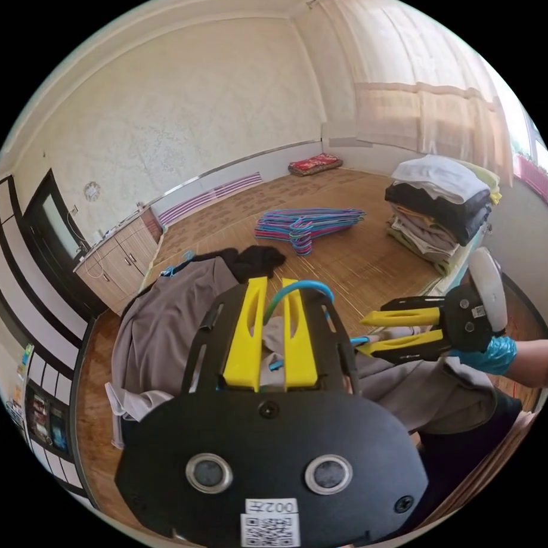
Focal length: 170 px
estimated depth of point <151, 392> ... 0.30 metres
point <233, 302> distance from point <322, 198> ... 1.15 metres
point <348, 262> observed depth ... 0.54 metres
